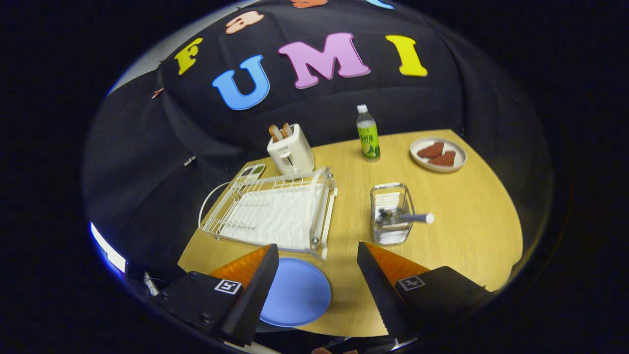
What's the length of the vector from the spoon at pixel (415, 218) to pixel (382, 86)? Measure in m.
around 0.676 meters
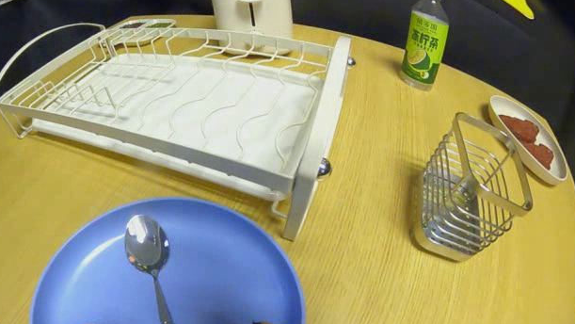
What's the length of the vector from the blue plate at pixel (224, 283) to the white dish rack at pixel (176, 100)? Measure in m.
around 0.275 meters
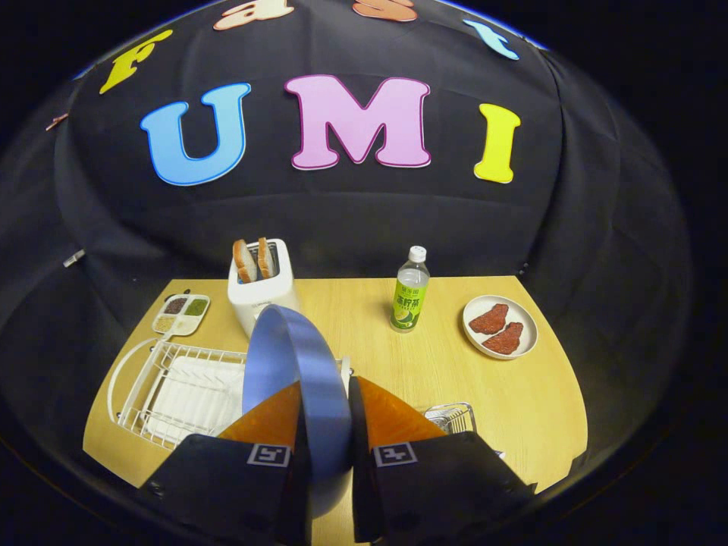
What's the length of the vector from the wooden table at pixel (527, 402) to pixel (525, 183)? Measure in m.
around 0.720 meters
